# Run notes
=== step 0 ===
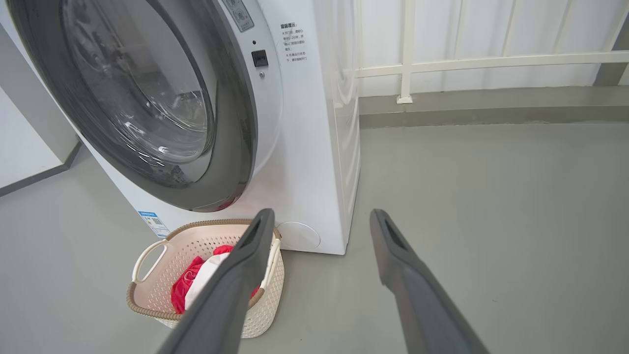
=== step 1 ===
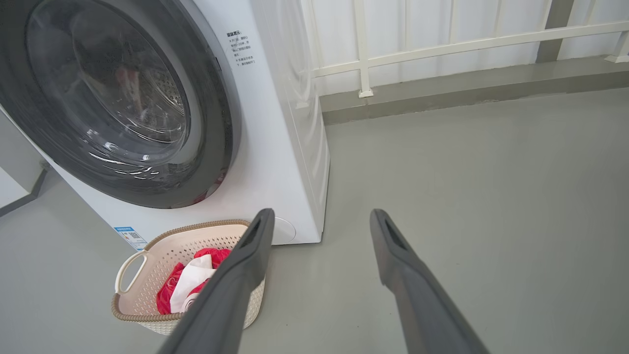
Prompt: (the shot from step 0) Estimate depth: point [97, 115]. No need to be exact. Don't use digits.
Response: Forty-eight centimetres.

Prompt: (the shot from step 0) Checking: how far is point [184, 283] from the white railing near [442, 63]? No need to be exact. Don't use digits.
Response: One hundred thirty-five centimetres.

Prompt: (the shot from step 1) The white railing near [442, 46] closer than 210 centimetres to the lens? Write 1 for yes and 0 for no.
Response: 1

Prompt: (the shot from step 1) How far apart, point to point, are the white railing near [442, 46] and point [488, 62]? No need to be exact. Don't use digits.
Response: Thirty-one centimetres.

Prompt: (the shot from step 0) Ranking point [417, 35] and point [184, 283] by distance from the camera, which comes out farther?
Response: Point [417, 35].

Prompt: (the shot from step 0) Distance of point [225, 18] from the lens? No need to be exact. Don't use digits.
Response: Twenty-nine centimetres.

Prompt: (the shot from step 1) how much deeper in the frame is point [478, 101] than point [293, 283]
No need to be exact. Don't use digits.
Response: Fifty-two centimetres.

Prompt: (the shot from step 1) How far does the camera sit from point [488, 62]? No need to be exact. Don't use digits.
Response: One hundred twenty-four centimetres.

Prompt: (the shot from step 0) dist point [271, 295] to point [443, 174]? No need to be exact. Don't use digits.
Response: Seventy-one centimetres.

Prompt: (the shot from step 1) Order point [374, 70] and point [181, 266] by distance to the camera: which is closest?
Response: Point [181, 266].

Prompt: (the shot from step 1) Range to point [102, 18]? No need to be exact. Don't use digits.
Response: Thirty-six centimetres.

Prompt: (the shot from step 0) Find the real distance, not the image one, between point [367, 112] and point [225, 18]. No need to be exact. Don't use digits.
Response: One hundred centimetres.

